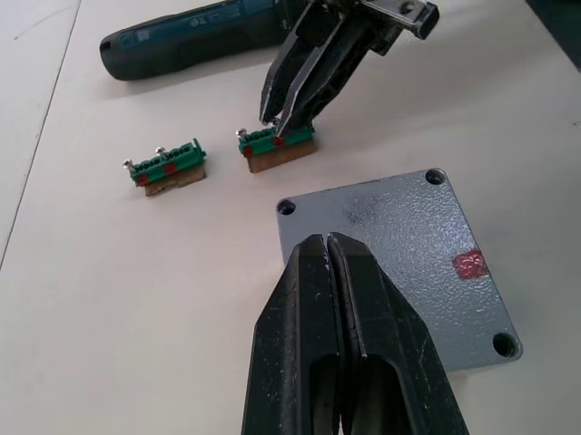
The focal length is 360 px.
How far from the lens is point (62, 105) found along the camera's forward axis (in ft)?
0.97

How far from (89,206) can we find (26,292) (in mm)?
64

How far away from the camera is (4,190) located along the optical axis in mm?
258

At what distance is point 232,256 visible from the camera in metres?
0.20

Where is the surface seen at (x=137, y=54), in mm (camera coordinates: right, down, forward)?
(-114, -120, 261)

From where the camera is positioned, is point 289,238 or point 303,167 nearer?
point 289,238

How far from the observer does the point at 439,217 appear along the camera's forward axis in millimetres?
134

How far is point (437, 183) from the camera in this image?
14.5cm

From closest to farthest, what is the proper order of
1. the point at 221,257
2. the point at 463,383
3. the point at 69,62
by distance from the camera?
the point at 463,383
the point at 221,257
the point at 69,62

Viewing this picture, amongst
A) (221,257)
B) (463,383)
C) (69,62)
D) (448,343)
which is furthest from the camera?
(69,62)

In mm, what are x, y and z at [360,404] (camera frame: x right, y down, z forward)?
(12, 32, 61)

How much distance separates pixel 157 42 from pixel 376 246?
8.96 inches

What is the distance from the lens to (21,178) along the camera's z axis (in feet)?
0.86

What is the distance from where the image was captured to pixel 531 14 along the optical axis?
0.27 m

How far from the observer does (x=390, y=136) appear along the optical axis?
0.23 m

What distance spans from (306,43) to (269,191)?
0.09 metres

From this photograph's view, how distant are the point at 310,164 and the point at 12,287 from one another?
0.20 metres

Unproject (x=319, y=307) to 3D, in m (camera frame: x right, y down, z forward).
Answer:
(0.005, 0.017, 0.065)

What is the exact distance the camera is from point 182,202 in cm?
22.8

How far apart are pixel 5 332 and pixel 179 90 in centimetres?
19.9

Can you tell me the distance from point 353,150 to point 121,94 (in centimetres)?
19.9

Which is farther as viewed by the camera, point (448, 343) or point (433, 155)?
point (433, 155)

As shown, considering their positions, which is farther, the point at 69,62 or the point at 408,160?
the point at 69,62
